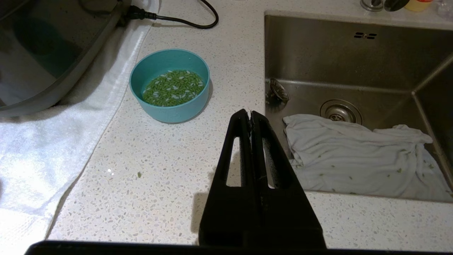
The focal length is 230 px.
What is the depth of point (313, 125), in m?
0.588
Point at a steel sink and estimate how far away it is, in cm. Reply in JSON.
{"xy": [354, 60], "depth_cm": 57.8}
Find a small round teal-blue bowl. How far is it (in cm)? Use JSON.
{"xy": [170, 85], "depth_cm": 36.3}
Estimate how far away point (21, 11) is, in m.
0.224
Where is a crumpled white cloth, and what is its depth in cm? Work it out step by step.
Pixel: (361, 155)
Endpoints: (290, 151), (437, 163)
Size in pixels = √((437 - 290)² + (163 - 151)²) = 147 px
True size ≈ 36.6 cm
Distance = focal length × true size / size in pixels = 230 × 36.6 / 147 = 57.3 cm
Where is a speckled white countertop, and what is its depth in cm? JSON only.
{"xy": [170, 166], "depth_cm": 31.7}
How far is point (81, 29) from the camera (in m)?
0.302
